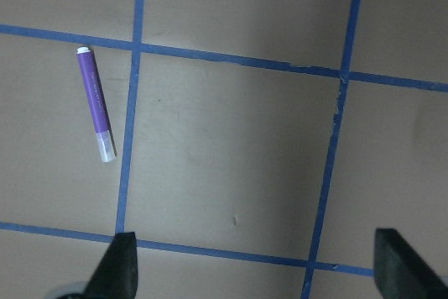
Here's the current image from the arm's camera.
Query: What's the forward offset of the slim purple pen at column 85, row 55 from the fingertips along the tool axis? Answer in inches. No need to be exact. Don't use digits.
Result: eleven inches
Query: Give the horizontal offset in the image from the fingertips to the slim purple pen. Answer in inches. No need to be exact. Don't use digits.
Result: seven inches left
Query: Vertical misalignment, gripper frame, to the slim purple pen: how much and which way? Answer in inches. No need to be exact. Don't use digits.
Result: three inches up
